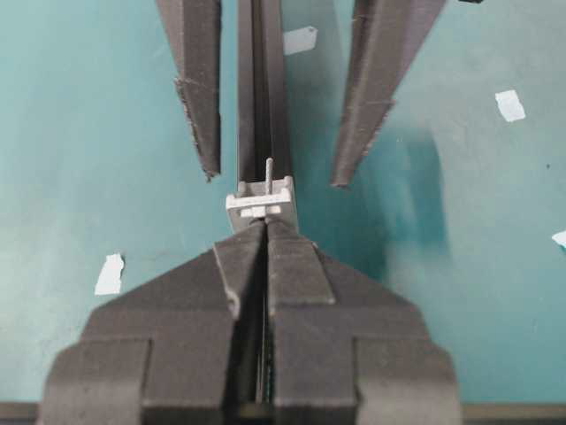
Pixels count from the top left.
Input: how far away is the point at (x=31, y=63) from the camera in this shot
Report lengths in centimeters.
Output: ~31.7 centimeters
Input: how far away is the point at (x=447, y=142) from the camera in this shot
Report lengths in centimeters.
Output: ~25.1 centimeters
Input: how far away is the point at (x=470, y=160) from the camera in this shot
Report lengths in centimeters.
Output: ~24.4 centimeters
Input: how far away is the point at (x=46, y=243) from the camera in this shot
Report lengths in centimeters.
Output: ~24.5 centimeters
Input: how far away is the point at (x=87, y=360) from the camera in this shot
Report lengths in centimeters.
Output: ~7.2 centimeters
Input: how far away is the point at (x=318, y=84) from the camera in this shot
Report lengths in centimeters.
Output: ~28.1 centimeters
